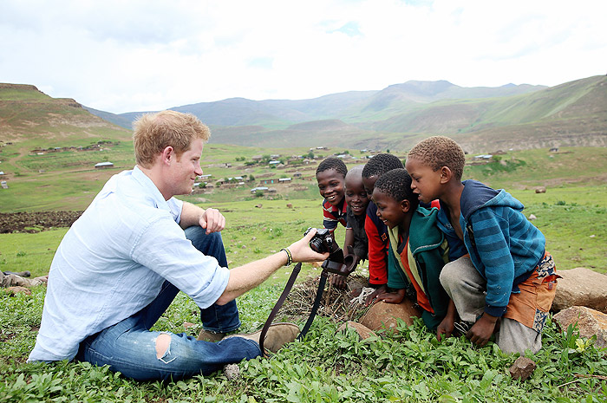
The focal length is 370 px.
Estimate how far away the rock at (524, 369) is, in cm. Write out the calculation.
Endpoints: (529, 358), (514, 379)
Actual size ≈ 20.0 cm
Size in the image = √((529 - 514)² + (379 - 358)²) = 26 px
Depth = focal length · actual size / size in the image = 370 · 20.0 / 26 = 284.6 cm
